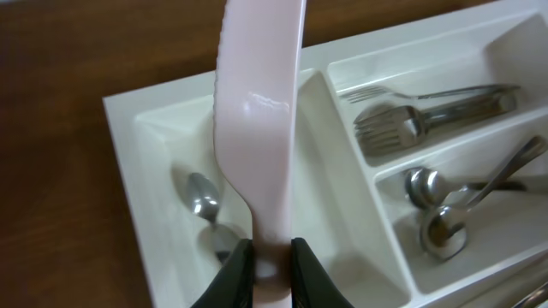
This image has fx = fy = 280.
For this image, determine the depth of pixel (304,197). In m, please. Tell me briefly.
0.260 m.
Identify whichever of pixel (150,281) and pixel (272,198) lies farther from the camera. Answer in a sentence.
Pixel (150,281) is deeper.
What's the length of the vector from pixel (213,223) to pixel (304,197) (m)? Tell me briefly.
0.086 m or so.
